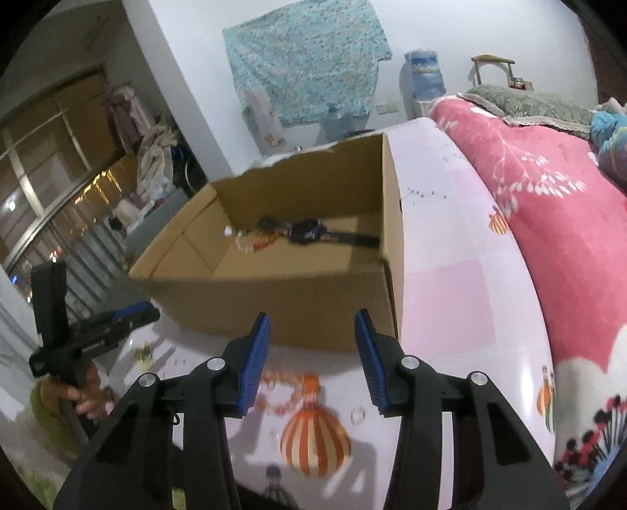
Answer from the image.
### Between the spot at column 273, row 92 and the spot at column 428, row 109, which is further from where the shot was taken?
The spot at column 273, row 92

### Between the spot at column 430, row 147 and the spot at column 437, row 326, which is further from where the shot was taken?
The spot at column 430, row 147

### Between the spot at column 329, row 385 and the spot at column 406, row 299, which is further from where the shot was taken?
The spot at column 406, row 299

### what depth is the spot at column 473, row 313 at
About 16.1 centimeters

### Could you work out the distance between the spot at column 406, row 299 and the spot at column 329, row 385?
About 9.9 centimeters

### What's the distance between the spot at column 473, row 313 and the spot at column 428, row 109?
About 180.3 centimeters

